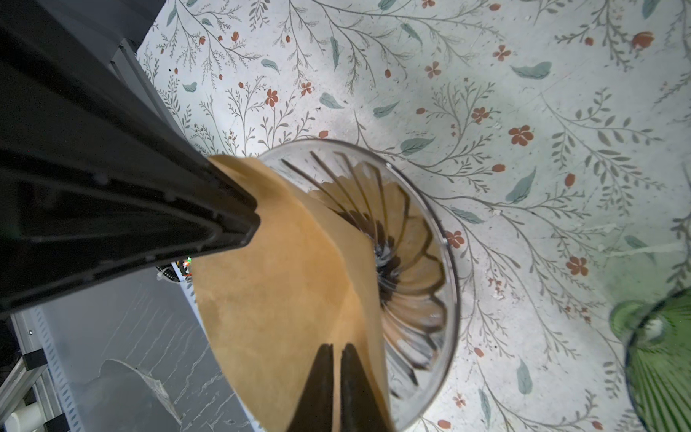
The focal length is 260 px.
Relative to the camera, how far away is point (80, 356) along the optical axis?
42.7 cm

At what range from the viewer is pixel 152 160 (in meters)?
0.06

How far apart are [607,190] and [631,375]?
0.12 meters

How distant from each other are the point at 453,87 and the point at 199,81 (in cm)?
31.7

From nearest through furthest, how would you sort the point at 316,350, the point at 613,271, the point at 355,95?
the point at 316,350
the point at 613,271
the point at 355,95

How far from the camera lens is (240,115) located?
12.35 inches

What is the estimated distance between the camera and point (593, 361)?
20.2cm

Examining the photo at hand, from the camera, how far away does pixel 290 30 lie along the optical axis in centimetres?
29.0

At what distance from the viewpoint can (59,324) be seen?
451mm

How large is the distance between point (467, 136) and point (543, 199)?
0.08m

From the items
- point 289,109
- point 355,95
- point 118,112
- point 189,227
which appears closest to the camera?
point 118,112

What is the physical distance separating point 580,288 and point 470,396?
4.80 inches

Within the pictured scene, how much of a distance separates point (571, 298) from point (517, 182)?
3.64 inches

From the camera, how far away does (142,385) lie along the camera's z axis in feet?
1.22

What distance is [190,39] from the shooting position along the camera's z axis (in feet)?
1.12

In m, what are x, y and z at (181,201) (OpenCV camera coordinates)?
(-0.048, -0.004, 0.074)

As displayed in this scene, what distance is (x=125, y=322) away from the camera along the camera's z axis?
386 millimetres

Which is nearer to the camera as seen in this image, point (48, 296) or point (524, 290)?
point (48, 296)

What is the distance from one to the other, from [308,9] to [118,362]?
544 mm

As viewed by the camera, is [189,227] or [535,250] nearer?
[189,227]

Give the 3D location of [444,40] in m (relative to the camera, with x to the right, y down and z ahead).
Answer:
(0.090, -0.150, 0.235)

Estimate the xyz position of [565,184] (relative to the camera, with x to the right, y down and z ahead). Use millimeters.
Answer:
(172, -23, 207)

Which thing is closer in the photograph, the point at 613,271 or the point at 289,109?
the point at 613,271
